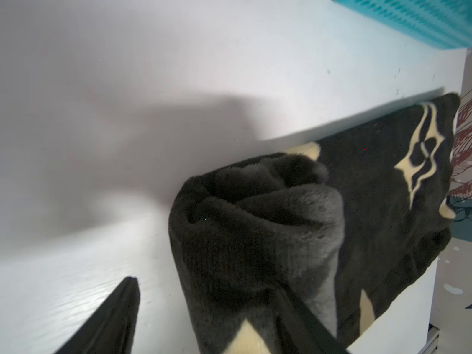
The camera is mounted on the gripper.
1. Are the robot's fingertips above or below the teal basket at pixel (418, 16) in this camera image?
In the camera image, the robot's fingertips are below the teal basket at pixel (418, 16).
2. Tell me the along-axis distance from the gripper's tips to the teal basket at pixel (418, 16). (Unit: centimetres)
Approximately 18.1 centimetres.
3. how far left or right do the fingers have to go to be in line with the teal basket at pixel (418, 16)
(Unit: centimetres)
Maybe 21.3 centimetres to the right.
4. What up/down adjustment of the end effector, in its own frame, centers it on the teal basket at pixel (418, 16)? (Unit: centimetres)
Go 13.0 centimetres up.
